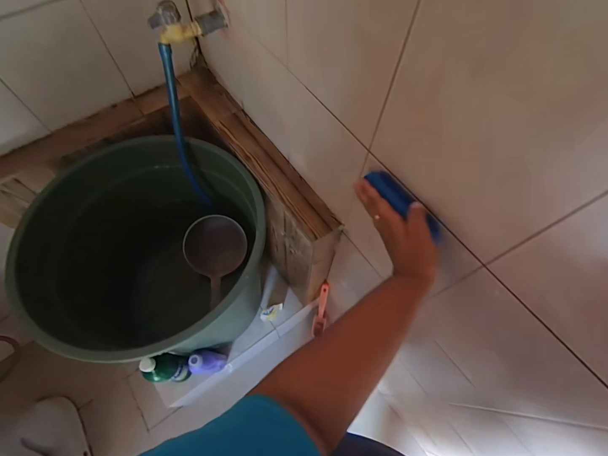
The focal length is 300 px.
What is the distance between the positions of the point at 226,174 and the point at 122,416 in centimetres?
106.5

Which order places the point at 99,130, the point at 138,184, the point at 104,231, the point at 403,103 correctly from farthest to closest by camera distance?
the point at 138,184, the point at 104,231, the point at 99,130, the point at 403,103

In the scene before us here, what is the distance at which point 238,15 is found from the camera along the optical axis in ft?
1.733

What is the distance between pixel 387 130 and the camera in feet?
1.191

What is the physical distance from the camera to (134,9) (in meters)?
0.654

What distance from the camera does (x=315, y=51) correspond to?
39.9 cm

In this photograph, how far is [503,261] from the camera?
0.326 metres

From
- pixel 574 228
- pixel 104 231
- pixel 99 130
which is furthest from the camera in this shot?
pixel 104 231

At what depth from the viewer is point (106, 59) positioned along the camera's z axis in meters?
0.653

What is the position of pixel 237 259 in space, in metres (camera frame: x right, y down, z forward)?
(-0.182, 0.087, 0.827)

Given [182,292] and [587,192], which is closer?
[587,192]

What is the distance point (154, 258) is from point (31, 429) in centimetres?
68.5

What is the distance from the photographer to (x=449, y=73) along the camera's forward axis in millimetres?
263

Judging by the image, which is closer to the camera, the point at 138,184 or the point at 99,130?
the point at 99,130

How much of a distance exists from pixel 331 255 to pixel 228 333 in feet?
1.325

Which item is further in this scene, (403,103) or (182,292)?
(182,292)

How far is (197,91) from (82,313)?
25.79 inches

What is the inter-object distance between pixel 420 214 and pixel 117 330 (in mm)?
1010

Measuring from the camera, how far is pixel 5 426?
92.5 cm

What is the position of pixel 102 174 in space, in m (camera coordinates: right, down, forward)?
(-0.527, -0.140, 0.795)

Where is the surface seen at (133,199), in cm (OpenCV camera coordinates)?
(-52.8, -8.8, 93.9)

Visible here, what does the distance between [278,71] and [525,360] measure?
31.59 inches

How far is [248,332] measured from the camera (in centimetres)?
102.6
